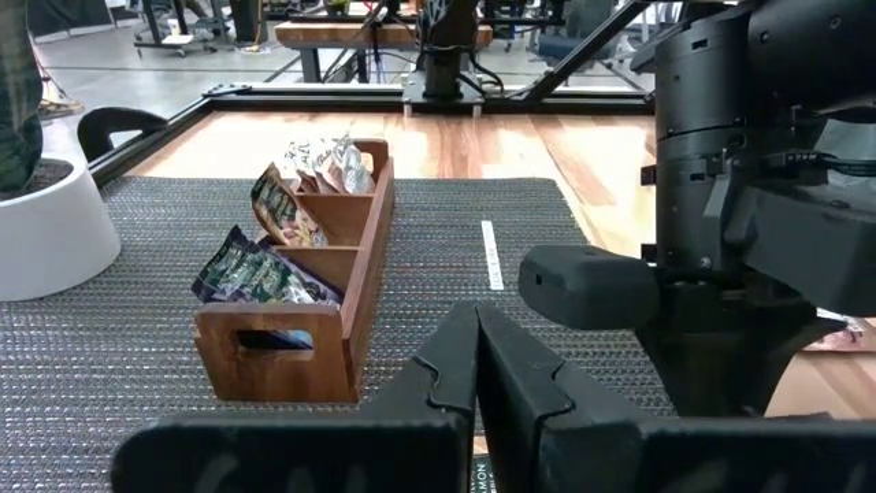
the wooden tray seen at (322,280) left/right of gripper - left
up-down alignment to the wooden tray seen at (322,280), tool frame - 6.9 centimetres down
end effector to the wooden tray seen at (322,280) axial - 18.7 centimetres
